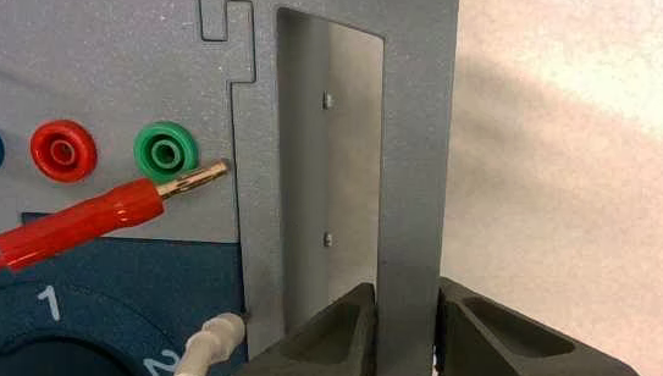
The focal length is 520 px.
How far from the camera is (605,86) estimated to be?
0.183 metres

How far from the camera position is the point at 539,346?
3.49 inches

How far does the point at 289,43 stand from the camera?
116 mm

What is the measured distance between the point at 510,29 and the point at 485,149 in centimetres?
4.4

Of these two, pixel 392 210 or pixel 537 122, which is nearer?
pixel 392 210

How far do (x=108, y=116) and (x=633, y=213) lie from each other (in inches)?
7.32

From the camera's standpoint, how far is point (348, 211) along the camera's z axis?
0.200 metres

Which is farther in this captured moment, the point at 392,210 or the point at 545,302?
the point at 545,302

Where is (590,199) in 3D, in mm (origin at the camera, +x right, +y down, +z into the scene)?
(102, 4, 196)

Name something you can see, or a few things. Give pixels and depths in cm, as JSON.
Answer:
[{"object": "grey handle", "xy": [418, 159], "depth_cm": 11.2}]

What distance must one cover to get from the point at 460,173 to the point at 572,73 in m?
0.054

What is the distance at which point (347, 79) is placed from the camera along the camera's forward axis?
185 millimetres

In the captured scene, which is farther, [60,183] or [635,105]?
[635,105]

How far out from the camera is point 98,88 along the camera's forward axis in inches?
4.62

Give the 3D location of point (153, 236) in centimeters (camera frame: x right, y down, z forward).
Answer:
(-4.2, 1.2, 12.7)

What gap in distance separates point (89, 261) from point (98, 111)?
3.8 centimetres

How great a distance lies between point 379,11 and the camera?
0.345 feet

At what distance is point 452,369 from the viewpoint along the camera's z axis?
11.6 cm
